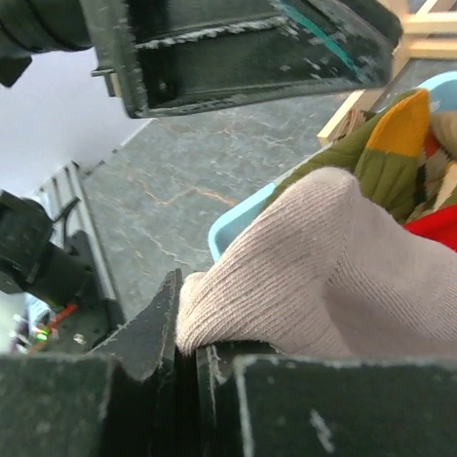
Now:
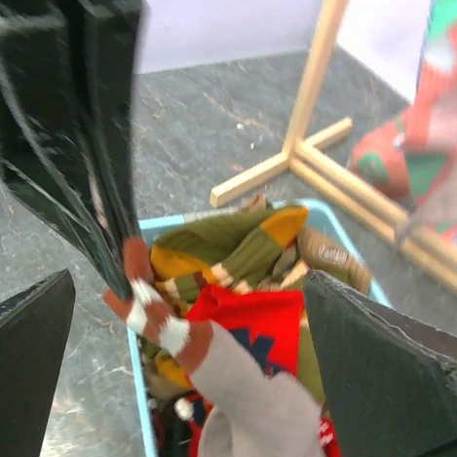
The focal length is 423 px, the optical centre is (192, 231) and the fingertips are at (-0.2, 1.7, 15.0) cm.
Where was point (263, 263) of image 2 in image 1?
[399, 189]
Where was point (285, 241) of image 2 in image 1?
[415, 146]
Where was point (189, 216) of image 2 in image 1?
[280, 179]
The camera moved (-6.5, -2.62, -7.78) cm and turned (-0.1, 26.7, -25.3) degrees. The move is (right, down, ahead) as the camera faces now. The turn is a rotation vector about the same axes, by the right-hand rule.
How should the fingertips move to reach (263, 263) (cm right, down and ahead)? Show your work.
Same point in image 1: (399, 189)
Lens distortion: small
With the camera's turn undone = (399, 189) rotated by (0.1, -26.7, 25.3) degrees = (191, 235)
Shift in x = 191 - 263 = -72 px
Pixels from centre = 191 - 192 = -1 px
Depth = (focal length * move right - pixels from centre * move ahead) / shift = (423 * (-6.5) - (-1) * (-7.78)) / (-72) = (-2749.5 - 7.78) / (-72) = -2757.28 / (-72) = 38.3 cm
Right of the camera = (x - centre x) * depth / focal length = (263 - 192) * 38.3 / 423 = 6.4 cm
Down from the camera = (y - centre y) * depth / focal length = (263 - 231) * 38.3 / 423 = 2.9 cm
Offset = (right, down, depth) - fingertips = (6.4, 2.9, 38.3) - (-0.2, 1.7, 15.0) = (6.6, 1.2, 23.3) cm
Between the fingers? no
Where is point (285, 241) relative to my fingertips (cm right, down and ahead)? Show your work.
Same point in image 1: (415, 146)
Lens distortion: small
With the camera's turn undone = (415, 146) rotated by (0.1, -26.7, 25.3) degrees = (218, 207)
Shift in x = 218 - 285 = -67 px
Pixels from centre = 218 - 192 = 26 px
Depth = (focal length * move right - pixels from centre * move ahead) / shift = (423 * (-6.5) - 26 * (-7.78)) / (-67) = (-2749.5 - (-202.28)) / (-67) = -2547.22 / (-67) = 38.0 cm
Right of the camera = (x - centre x) * depth / focal length = (285 - 192) * 38.0 / 423 = 8.4 cm
Down from the camera = (y - centre y) * depth / focal length = (241 - 231) * 38.0 / 423 = 0.9 cm
Offset = (right, down, depth) - fingertips = (8.4, 0.9, 38.0) - (-0.2, 1.7, 15.0) = (8.6, -0.8, 23.0) cm
Between the fingers? no
